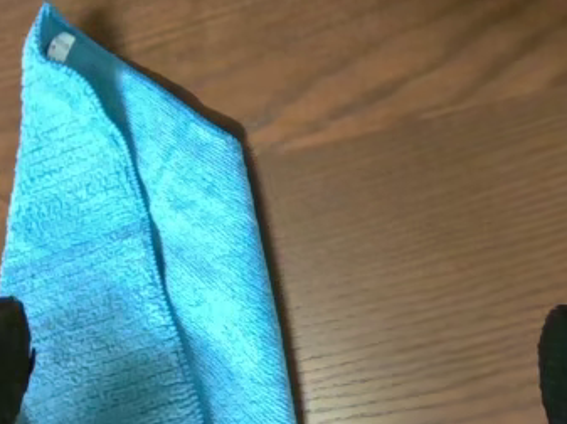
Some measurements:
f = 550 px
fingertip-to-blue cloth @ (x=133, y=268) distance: 22 centimeters
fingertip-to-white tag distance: 25 centimeters
